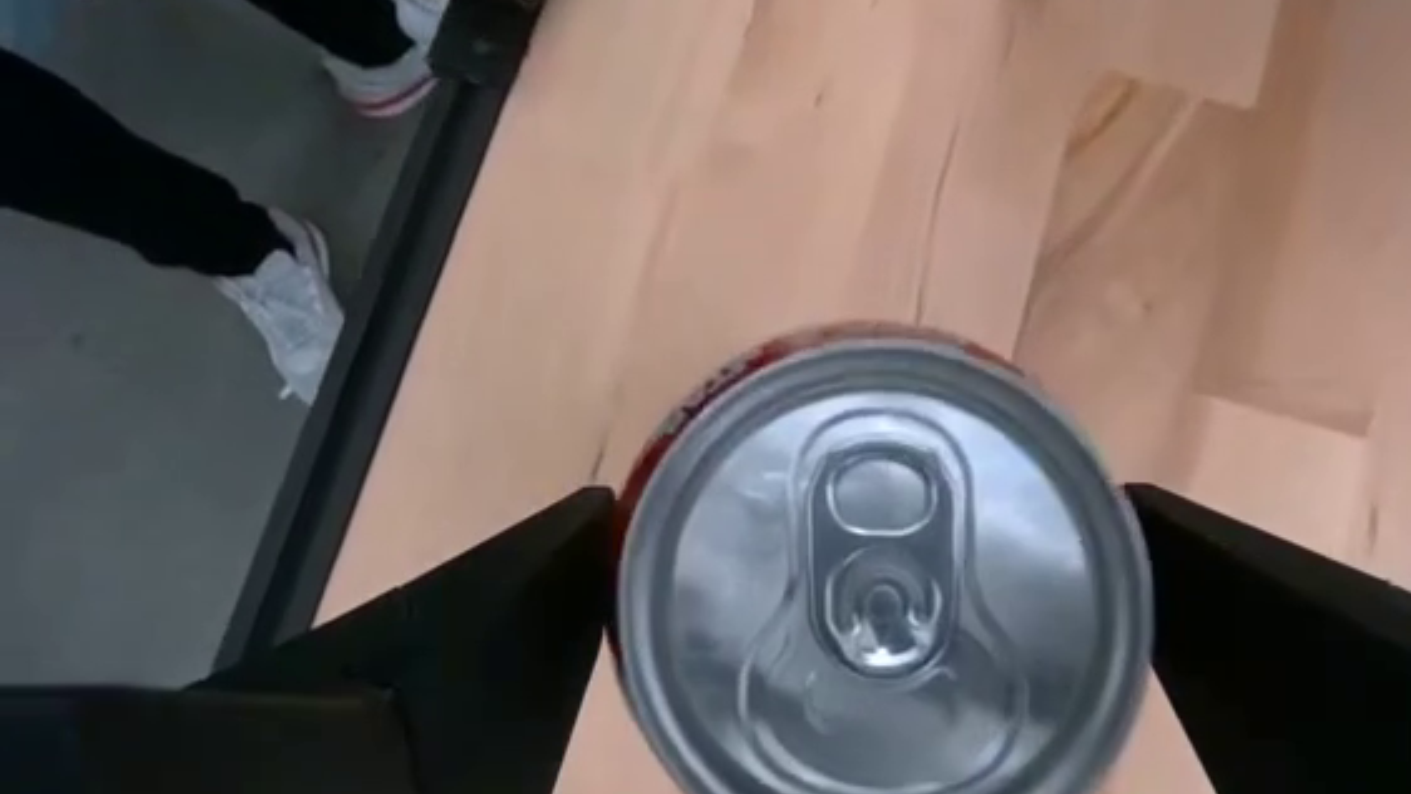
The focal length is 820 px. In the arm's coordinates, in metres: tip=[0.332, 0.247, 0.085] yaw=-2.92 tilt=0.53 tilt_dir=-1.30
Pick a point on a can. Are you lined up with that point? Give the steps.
Can: at (879, 634)
Going straight down, the gripper lands at: (873, 512)
Offset right in the picture ≈ -0.001 m
Offset up in the picture ≈ -0.013 m
Picture right, in the arm's axes = (cos(yaw), sin(yaw)) = (cos(-2.92), sin(-2.92)) = (-0.976, -0.220)
Picture up, in the arm's axes = (-sin(yaw), cos(yaw)) = (0.220, -0.976)
Move = offset right * picture right + offset up * picture up = -0.001 * (-0.976, -0.220) + (-0.013) * (0.220, -0.976) = (-0.002, 0.013) m
Goal = tip + move = (0.332, 0.247) + (-0.002, 0.013) = (0.330, 0.260) m
Distance to move = sqrt((-0.002)^2 + 0.013^2) = 0.013 m
Lined up (within 0.02 m)? 0.013 < 0.02, so yes
